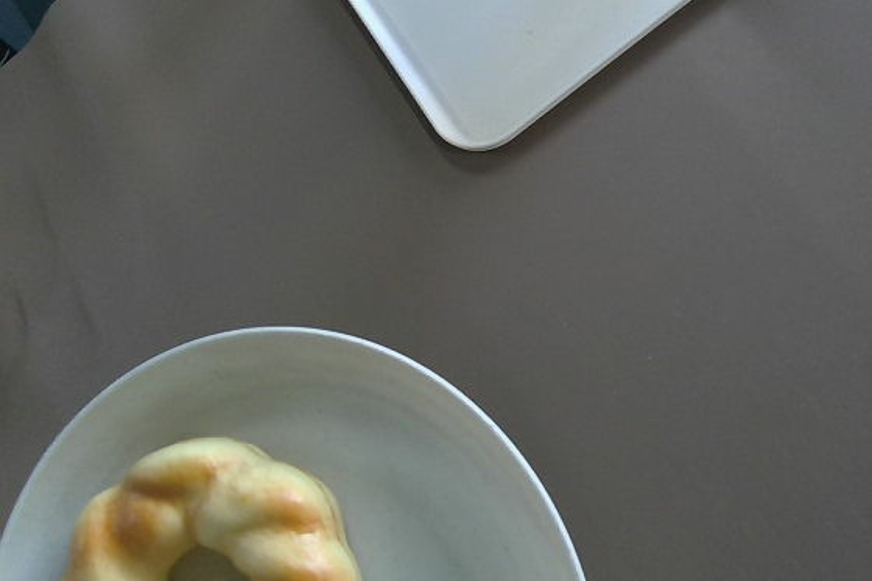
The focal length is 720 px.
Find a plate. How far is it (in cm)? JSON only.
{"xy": [458, 536], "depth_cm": 22.1}
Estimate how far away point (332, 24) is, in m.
0.472
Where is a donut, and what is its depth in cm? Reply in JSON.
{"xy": [215, 494], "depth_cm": 21.6}
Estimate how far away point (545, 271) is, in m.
0.394
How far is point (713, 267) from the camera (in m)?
0.367
